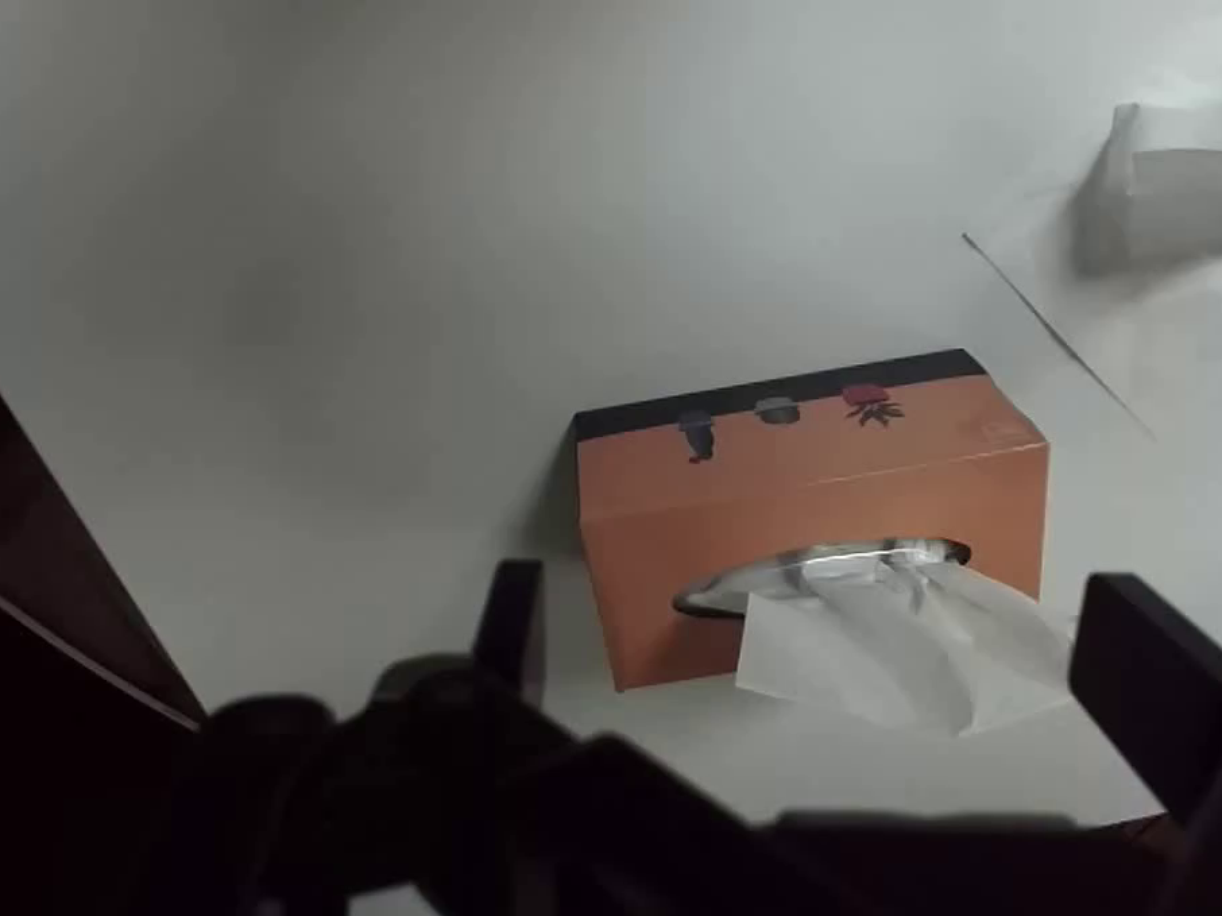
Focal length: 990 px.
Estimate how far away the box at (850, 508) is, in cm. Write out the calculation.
Physical span ≈ 23.3 cm
Edges: (584, 553), (1047, 476)
Apparent span = √((1047 − 584)² + (553 − 476)²) = 469 px
Distance = focal length × physical span ÷ apparent span = 990 × 23.3 ÷ 469 = 49.2 cm
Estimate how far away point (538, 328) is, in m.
0.563
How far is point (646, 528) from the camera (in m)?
0.489
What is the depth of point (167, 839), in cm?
9.0
